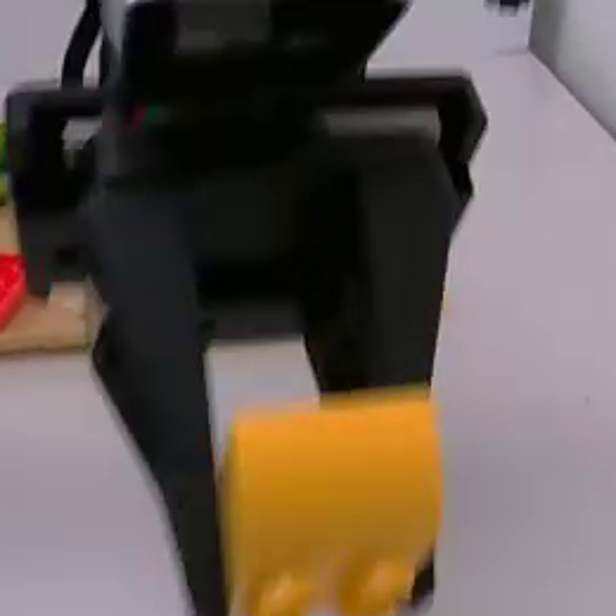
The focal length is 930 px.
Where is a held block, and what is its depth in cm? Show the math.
Pixel: (330, 498)
Edges: (223, 527), (440, 504)
Apparent span = √((440 − 223)² + (527 − 504)²) = 218 px
True span ≈ 3.4 cm
Depth = focal length × true span / apparent span = 930 × 3.4 / 218 = 14.5 cm
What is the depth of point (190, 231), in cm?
19.2
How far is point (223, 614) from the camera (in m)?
0.159
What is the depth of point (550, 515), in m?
0.399
